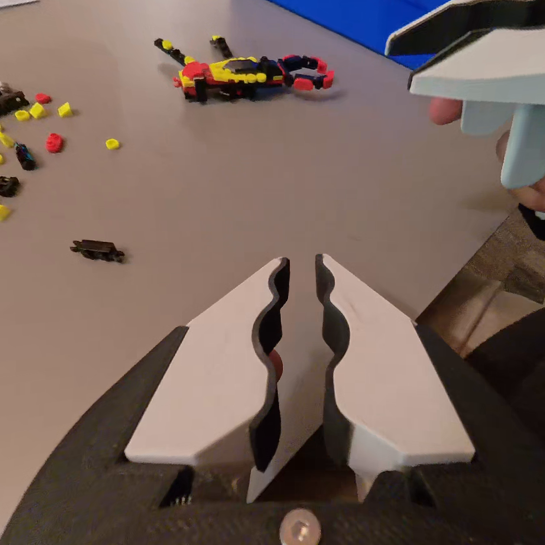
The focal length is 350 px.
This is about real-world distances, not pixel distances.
The straight-line distance between the spot at pixel column 257, row 430 and the spot at pixel column 339, row 8 is 42.2 cm.
The spot at pixel column 439, row 90 is at a depth of 11.5 cm.
The depth of the spot at pixel column 111, row 296 is 19.4 cm.
Of the spot at pixel column 214, row 135 and the spot at pixel column 339, row 8, the one sitting further away is the spot at pixel column 339, row 8.
